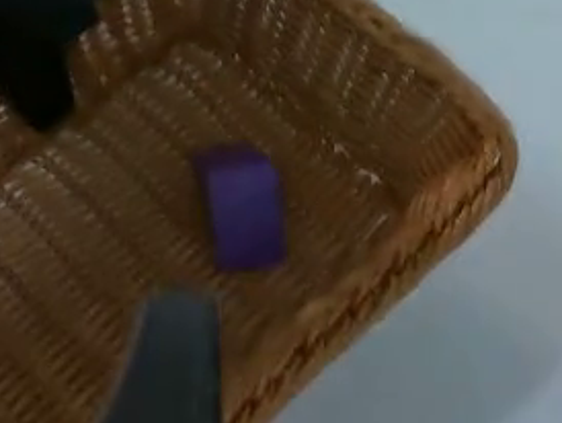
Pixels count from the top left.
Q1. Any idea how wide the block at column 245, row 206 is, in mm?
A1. roughly 33 millimetres

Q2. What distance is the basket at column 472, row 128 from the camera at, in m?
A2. About 0.526 metres.

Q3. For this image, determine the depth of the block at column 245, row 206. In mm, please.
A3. Around 544 millimetres.

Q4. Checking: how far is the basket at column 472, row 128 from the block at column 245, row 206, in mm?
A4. 102 millimetres or so.

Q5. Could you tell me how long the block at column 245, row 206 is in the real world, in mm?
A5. 58 millimetres.

